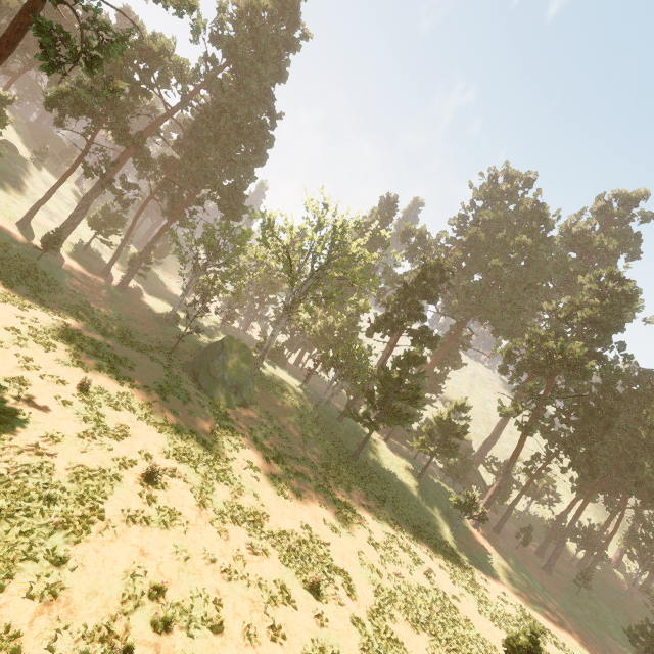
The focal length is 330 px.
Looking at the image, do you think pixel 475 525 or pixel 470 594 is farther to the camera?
pixel 475 525

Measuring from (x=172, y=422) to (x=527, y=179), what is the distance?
68007mm

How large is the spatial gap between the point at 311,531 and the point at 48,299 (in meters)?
26.6

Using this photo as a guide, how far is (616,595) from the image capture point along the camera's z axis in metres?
44.9

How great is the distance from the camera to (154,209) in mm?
74125

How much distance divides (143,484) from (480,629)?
74.8ft

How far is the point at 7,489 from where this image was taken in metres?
9.91

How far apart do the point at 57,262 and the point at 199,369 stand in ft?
64.4

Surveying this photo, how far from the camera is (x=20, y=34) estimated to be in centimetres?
1925

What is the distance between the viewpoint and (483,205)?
5972 cm

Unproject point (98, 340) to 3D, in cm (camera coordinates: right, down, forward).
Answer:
(-1650, 100, 2362)

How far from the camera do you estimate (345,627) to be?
1412 centimetres

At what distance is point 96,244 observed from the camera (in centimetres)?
4809

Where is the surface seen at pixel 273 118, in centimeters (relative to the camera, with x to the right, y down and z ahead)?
(-642, -2502, 3916)

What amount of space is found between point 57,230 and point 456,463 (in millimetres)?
53843

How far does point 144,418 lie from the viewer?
18.3 m

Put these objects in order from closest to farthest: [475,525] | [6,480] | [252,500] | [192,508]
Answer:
[6,480] → [192,508] → [252,500] → [475,525]

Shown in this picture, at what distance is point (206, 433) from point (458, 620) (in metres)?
19.5

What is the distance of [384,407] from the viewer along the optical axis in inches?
1398

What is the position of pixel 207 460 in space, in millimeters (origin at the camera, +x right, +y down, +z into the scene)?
(-6764, 7576, 18578)

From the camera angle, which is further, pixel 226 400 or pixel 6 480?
pixel 226 400

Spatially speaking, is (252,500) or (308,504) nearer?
(252,500)

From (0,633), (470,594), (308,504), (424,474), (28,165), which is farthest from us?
(28,165)
